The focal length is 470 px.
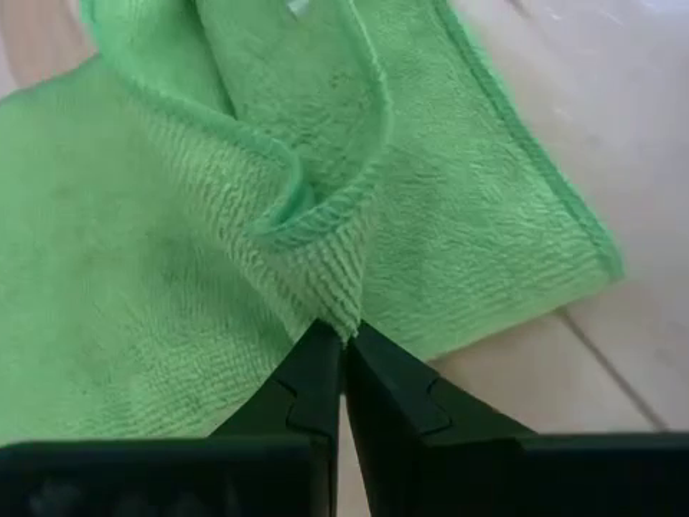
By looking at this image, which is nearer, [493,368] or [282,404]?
[282,404]

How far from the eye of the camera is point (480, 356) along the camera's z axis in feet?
0.43

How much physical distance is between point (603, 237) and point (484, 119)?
0.158ft

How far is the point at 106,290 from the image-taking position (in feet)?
0.52

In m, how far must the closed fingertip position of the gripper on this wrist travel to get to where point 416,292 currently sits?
0.03

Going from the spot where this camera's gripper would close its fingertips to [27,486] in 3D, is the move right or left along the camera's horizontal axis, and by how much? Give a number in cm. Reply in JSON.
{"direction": "left", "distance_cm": 2.5}

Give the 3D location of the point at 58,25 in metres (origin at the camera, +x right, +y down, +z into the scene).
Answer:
(-0.148, -0.121, 0.228)

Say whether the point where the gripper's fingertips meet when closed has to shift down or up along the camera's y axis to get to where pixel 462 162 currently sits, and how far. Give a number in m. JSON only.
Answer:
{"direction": "up", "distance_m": 0.047}

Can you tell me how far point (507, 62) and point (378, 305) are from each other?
0.305 ft

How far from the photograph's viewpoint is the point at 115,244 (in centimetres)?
16.5

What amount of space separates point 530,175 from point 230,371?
0.337 ft

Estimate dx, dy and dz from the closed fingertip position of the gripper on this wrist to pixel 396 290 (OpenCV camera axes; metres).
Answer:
(0.013, -0.010, 0.020)

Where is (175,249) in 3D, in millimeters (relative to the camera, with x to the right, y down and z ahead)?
(-58, -3, 156)

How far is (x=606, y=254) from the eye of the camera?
0.12 metres

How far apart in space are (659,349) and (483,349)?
42mm

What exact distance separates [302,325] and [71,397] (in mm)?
96

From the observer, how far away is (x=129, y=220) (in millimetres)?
167

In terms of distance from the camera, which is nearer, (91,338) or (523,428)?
(523,428)

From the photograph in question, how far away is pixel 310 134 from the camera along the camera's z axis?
0.472ft

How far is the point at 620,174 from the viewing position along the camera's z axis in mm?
137

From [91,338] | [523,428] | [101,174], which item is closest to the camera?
[523,428]

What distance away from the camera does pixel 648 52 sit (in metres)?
0.15

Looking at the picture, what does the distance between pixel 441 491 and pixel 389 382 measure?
21mm

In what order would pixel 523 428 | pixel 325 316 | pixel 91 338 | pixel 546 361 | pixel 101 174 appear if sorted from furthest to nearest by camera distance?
pixel 101 174
pixel 91 338
pixel 546 361
pixel 325 316
pixel 523 428

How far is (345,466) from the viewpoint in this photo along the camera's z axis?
132mm

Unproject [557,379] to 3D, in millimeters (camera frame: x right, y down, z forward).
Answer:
(55, 32, 126)
